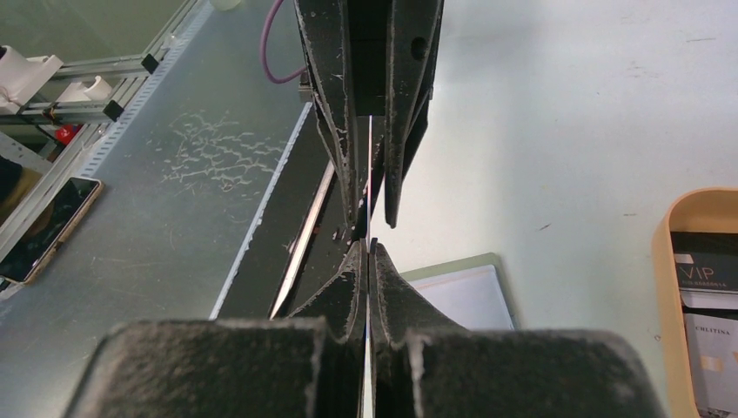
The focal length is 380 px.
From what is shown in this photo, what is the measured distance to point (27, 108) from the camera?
0.723 metres

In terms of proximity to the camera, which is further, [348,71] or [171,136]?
[171,136]

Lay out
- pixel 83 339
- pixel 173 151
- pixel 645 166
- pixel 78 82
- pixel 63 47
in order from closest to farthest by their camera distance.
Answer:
pixel 645 166 < pixel 83 339 < pixel 173 151 < pixel 78 82 < pixel 63 47

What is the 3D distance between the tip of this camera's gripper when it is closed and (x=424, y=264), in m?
0.214

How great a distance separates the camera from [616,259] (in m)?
0.308

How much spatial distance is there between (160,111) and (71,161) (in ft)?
0.549

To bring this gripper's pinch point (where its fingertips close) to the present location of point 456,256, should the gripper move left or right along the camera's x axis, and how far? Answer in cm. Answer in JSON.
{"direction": "right", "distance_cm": 8.0}

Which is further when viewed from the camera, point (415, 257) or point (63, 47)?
point (63, 47)

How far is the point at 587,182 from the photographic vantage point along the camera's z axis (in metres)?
0.352

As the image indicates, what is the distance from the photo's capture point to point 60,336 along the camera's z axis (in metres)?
0.422

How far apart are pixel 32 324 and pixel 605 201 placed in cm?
64.4

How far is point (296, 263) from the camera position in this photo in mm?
390

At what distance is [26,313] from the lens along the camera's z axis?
45.7 centimetres

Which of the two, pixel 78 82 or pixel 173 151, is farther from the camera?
pixel 78 82

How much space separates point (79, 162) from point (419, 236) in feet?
1.920

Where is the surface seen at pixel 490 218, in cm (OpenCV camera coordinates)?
(11.3, 0.9, 36.0)

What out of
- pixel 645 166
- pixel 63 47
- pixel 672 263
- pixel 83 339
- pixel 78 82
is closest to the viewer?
pixel 672 263

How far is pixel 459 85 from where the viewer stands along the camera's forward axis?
1.531ft

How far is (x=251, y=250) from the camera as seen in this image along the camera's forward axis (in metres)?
0.412

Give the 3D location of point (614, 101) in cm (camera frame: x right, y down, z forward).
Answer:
(25.6, -11.4, 39.2)

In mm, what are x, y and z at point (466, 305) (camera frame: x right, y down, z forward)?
(79, 81, 316)

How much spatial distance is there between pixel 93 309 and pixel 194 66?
1.459ft

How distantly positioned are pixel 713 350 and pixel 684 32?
35.9cm

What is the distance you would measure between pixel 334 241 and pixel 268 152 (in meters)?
0.175

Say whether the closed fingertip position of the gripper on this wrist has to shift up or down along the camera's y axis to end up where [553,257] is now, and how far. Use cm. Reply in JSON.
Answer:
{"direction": "down", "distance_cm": 2.5}

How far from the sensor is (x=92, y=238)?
498mm

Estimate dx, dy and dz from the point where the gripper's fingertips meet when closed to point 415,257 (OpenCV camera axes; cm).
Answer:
(4.3, 2.9, 21.1)
